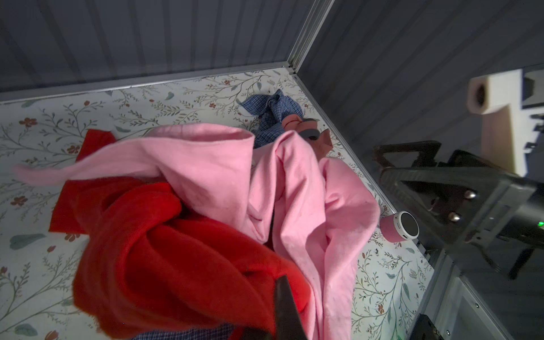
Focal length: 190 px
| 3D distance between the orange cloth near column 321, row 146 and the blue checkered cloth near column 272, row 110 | 5.4 inches |
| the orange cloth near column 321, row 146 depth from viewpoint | 16.9 inches |
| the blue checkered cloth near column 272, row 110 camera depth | 17.1 inches |
